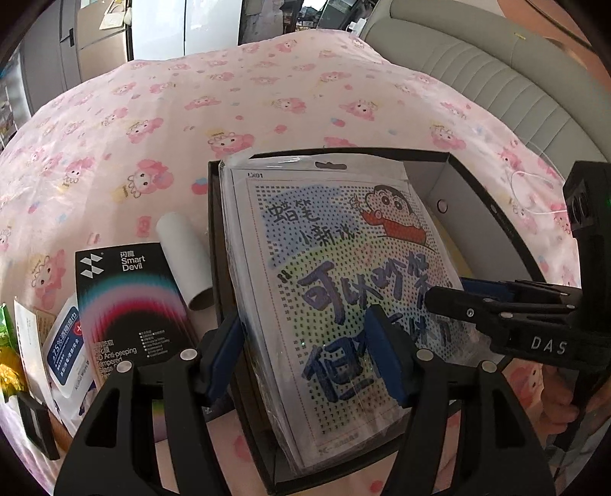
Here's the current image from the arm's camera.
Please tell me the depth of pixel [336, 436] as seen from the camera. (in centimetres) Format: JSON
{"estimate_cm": 8.8}
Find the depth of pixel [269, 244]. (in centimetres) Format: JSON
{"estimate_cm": 12.3}
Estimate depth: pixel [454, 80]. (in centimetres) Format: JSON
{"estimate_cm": 49.8}
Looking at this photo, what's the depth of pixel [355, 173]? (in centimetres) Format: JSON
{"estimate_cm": 17.4}
